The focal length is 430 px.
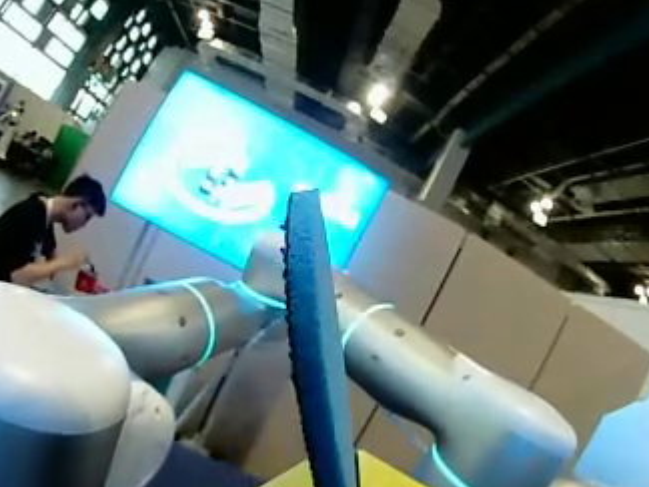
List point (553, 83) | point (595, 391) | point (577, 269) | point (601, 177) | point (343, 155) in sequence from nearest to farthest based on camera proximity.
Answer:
1. point (343, 155)
2. point (595, 391)
3. point (553, 83)
4. point (601, 177)
5. point (577, 269)

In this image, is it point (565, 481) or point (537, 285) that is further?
point (537, 285)

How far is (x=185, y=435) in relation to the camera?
2.04m

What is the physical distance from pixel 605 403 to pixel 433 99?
5.93 m

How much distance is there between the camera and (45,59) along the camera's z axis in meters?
6.53

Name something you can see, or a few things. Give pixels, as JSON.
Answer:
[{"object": "insole", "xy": [315, 361]}]

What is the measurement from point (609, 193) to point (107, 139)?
23.542 ft

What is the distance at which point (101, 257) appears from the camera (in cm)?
212.9

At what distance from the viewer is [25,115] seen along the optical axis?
6527 millimetres

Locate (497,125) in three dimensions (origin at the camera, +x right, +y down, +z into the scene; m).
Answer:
(2.690, -1.924, 6.126)

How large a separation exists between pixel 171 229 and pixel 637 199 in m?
7.08

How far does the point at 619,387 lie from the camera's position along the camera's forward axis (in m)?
2.10

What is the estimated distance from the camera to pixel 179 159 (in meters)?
1.67

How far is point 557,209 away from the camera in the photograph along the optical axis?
7.41m

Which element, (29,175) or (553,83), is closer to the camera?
(553,83)

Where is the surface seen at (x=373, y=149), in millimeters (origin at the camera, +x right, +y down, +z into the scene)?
(969, -1908, 8369)

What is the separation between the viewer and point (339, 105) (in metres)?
8.22

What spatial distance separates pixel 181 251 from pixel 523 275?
1844mm
